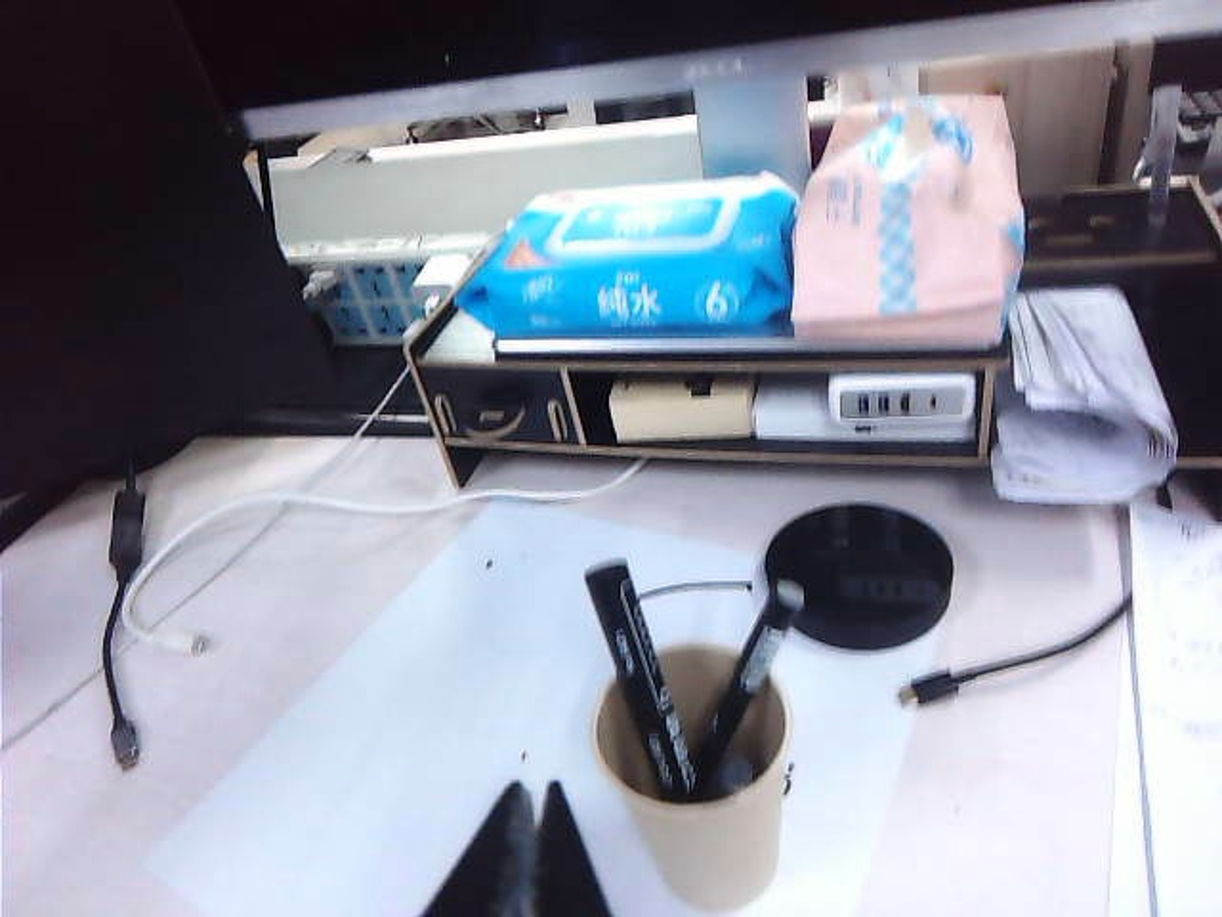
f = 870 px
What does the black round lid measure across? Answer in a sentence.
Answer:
The span of the black round lid from edge to edge is 9.8cm.
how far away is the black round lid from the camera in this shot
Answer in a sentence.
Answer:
From the viewpoint of this photo, the black round lid is 49.0cm away.
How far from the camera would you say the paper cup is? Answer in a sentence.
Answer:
The z-distance from the camera to the paper cup is 31.9cm.
